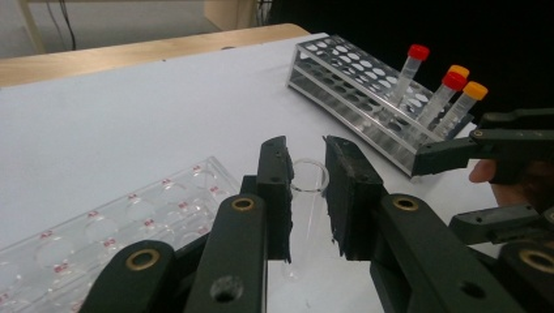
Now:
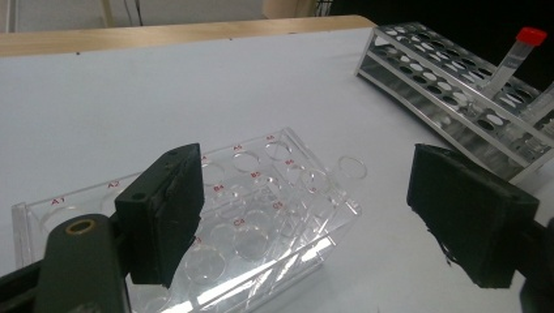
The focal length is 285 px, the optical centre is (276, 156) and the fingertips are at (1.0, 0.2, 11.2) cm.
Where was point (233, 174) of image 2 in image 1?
[163, 207]
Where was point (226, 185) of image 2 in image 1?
[157, 218]
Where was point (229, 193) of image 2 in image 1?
[161, 225]
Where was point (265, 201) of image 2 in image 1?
[193, 227]
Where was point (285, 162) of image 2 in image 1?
[210, 189]
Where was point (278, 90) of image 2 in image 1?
[213, 109]
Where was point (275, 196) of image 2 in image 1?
[202, 222]
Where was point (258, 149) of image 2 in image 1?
[185, 180]
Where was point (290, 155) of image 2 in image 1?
[216, 182]
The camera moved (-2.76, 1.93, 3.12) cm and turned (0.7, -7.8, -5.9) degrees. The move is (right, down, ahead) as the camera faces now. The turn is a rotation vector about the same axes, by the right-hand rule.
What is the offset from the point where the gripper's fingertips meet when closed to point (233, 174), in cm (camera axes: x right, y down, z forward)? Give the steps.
In image 1: (163, 207)
Lens distortion: small
Without the rotation = (163, 207) rotated by (-0.7, 7.8, 5.9) degrees = (201, 199)
Parallax in x = 201 - 233 = -32 px
Pixels from centre = 201 - 276 = -75 px
Depth = (focal length × move right - pixels from centre × move ahead) / parallax = (285 × (-2.76) - (-75) × 3.12) / (-32) = (-786.6 - (-234)) / (-32) = -552.6 / (-32) = 17.3 cm
Right of the camera = (x - centre x) × depth / focal length = (233 - 276) × 17.3 / 285 = -2.6 cm
Down from the camera = (y - centre y) × depth / focal length = (174 - 156) × 17.3 / 285 = 1.1 cm
From the fingertips = (right, down, depth) - fingertips = (-2.6, 1.1, 17.3) - (1.0, 0.2, 11.2) = (-3.6, 0.9, 6.1) cm
Between the fingers? no
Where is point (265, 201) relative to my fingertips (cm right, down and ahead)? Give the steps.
In image 1: (193, 227)
Lens distortion: small
Without the rotation = (193, 227) rotated by (-0.7, 7.8, 5.9) degrees = (227, 222)
Parallax in x = 227 - 265 = -38 px
Pixels from centre = 227 - 276 = -49 px
Depth = (focal length × move right - pixels from centre × move ahead) / parallax = (285 × (-2.76) - (-49) × 3.12) / (-38) = (-786.6 - (-152.88)) / (-38) = -633.72 / (-38) = 16.7 cm
Right of the camera = (x - centre x) × depth / focal length = (265 - 276) × 16.7 / 285 = -0.6 cm
Down from the camera = (y - centre y) × depth / focal length = (201 - 156) × 16.7 / 285 = 2.6 cm
From the fingertips = (right, down, depth) - fingertips = (-0.6, 2.6, 16.7) - (1.0, 0.2, 11.2) = (-1.6, 2.4, 5.5) cm
Between the fingers? no
